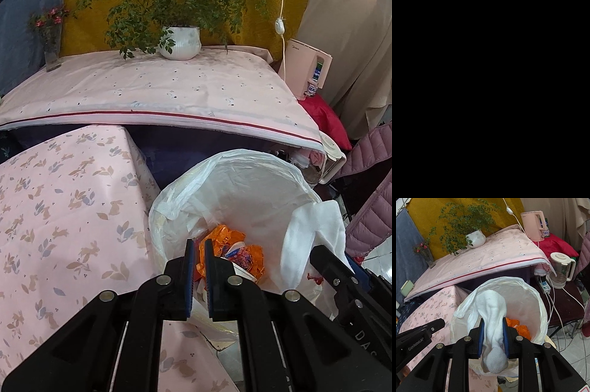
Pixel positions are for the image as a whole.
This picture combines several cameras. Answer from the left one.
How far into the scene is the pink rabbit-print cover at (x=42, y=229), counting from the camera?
19.6 cm
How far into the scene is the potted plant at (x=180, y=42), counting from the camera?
47.8 cm
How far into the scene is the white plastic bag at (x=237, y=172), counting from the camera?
29.7 cm
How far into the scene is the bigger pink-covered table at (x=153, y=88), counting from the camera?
37.9 cm
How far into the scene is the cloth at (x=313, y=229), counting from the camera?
12.1 cm
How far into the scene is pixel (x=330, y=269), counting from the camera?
9.8 cm
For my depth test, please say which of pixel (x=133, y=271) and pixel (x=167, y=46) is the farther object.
Pixel (x=167, y=46)
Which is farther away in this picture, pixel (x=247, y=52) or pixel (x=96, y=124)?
Pixel (x=247, y=52)
